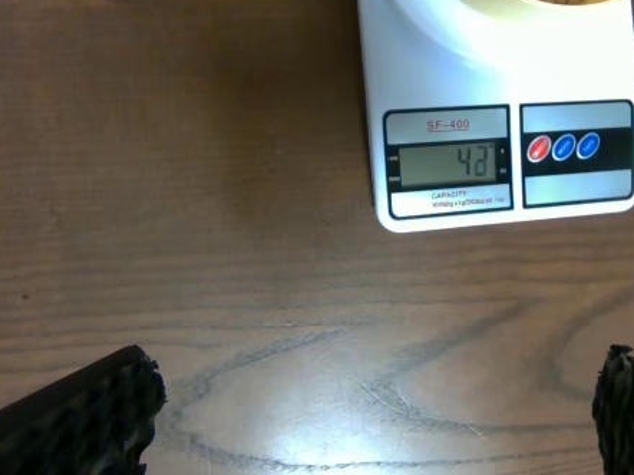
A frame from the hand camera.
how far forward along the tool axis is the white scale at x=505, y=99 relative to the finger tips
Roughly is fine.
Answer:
About 17 cm, forward only.
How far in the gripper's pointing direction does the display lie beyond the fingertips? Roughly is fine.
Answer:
16 cm in the pointing direction.
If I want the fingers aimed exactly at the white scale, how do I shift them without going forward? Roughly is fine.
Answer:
Slide 6 cm right and 2 cm up.
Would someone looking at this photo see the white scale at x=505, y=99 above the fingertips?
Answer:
Yes.
